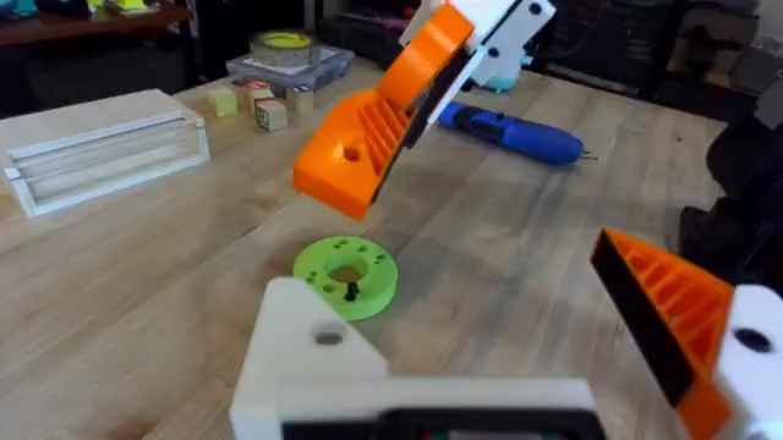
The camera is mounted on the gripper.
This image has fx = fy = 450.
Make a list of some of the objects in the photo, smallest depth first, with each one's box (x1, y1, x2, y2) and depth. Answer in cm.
- green plastic disc: [294, 236, 398, 321], 38.8 cm
- white wooden box: [0, 90, 209, 216], 43.0 cm
- wooden letter block: [256, 99, 288, 131], 58.8 cm
- blue electric screwdriver: [439, 103, 597, 166], 58.8 cm
- wooden letter block: [208, 87, 237, 117], 61.3 cm
- wooden letter block: [242, 81, 275, 112], 62.6 cm
- wooden letter block: [286, 87, 314, 112], 64.7 cm
- tape roll: [252, 32, 319, 67], 69.7 cm

